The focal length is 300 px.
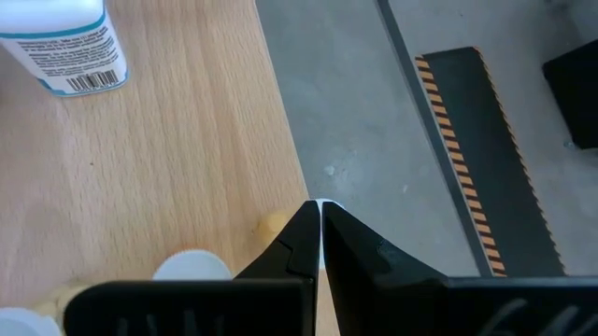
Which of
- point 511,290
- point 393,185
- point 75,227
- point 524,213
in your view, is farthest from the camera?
point 524,213

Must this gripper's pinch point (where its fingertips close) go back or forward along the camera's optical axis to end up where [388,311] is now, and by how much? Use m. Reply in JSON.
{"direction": "back", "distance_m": 0.058}

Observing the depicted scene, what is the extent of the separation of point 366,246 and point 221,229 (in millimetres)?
106

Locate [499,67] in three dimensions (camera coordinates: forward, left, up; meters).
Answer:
(1.744, -1.157, 0.580)

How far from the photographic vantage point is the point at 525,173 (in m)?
1.639

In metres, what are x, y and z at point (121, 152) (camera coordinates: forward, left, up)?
(0.152, 0.088, 0.008)

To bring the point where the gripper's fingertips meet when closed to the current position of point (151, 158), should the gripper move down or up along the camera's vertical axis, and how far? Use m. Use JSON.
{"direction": "up", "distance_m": 0.024}

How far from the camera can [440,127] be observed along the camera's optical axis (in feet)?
4.929

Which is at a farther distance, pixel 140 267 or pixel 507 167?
pixel 507 167

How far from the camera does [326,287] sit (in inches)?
6.88

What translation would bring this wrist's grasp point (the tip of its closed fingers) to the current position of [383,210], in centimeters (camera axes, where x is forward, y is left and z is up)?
(119.7, -35.4, -16.0)

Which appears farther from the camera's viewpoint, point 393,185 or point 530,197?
point 530,197

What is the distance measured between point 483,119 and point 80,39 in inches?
72.95

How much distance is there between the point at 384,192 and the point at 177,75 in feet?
4.093

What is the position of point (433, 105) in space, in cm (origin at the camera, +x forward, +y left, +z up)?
(151.5, -67.0, 31.1)

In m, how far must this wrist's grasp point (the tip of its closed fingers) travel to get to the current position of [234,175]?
0.076

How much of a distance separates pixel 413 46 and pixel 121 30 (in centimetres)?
164.4

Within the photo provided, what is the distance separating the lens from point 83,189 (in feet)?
0.471

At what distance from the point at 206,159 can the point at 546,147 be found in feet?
7.074

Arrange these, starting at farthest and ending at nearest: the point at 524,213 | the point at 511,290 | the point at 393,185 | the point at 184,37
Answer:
the point at 524,213, the point at 393,185, the point at 184,37, the point at 511,290

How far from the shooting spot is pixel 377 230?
1.280 m

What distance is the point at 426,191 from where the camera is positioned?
4.588 feet

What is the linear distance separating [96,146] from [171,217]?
50mm

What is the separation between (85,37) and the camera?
0.364ft

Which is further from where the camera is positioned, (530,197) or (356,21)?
(530,197)

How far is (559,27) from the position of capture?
6.631 ft

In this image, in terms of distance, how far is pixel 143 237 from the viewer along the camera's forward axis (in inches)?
5.84
